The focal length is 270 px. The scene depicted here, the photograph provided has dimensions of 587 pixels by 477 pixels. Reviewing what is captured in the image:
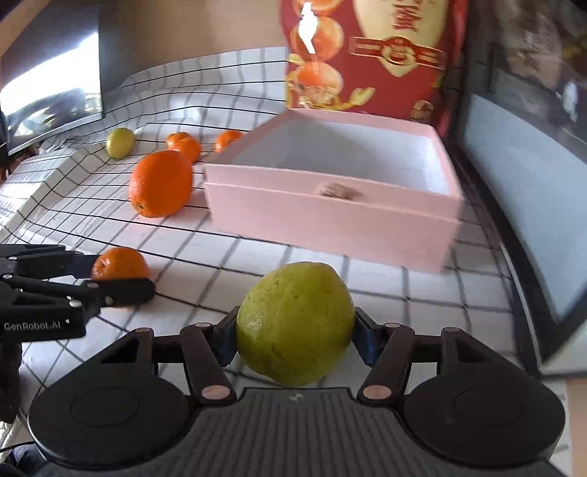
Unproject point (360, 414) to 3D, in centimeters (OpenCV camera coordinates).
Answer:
(1.4, 3.5, 4.9)

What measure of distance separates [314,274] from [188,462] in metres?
0.09

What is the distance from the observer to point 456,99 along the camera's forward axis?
11.70 inches

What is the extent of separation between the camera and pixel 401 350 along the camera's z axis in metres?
0.07

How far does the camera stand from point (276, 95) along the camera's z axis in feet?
1.47

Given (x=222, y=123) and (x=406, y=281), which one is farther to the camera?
(x=222, y=123)

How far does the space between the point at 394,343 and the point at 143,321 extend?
17.1cm

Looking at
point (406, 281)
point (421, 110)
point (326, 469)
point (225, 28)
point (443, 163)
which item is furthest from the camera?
point (225, 28)

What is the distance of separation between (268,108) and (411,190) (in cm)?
36.5

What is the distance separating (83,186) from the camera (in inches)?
14.57

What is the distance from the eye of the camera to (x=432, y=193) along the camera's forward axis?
161mm

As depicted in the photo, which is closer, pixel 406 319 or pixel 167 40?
pixel 406 319

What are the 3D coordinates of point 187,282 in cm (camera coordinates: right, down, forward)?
(-8.5, 2.8, 20.1)

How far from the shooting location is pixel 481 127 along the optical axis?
0.26 metres

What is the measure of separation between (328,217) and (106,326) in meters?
0.19

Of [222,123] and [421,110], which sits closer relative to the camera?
[421,110]

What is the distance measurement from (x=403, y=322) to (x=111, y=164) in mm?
546

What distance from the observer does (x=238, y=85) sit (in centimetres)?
45.4

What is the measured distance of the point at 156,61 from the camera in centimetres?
44.6

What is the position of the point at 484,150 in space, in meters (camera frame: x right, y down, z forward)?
(0.221, -0.113, 0.252)

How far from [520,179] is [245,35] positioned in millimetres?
490

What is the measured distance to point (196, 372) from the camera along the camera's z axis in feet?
0.21

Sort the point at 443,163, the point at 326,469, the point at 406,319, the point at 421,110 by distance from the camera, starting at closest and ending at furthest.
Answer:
the point at 326,469 → the point at 406,319 → the point at 443,163 → the point at 421,110
